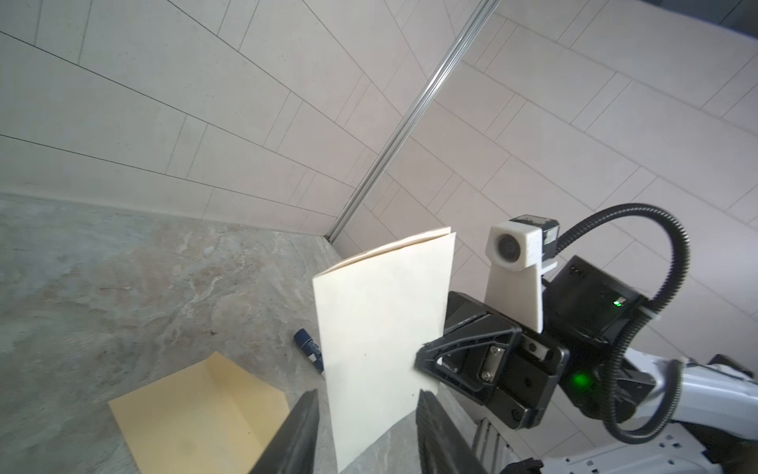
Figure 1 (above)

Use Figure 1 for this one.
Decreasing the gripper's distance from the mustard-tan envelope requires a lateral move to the left.
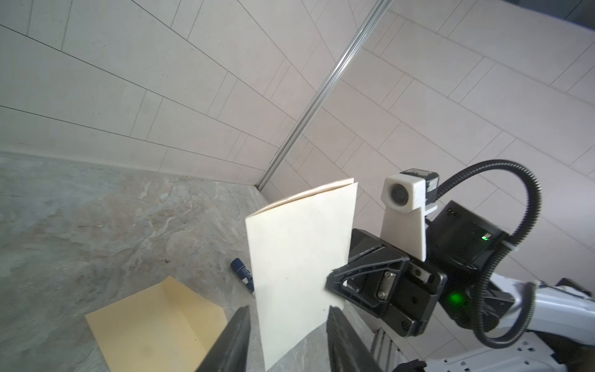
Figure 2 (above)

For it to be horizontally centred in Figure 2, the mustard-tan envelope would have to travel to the right.
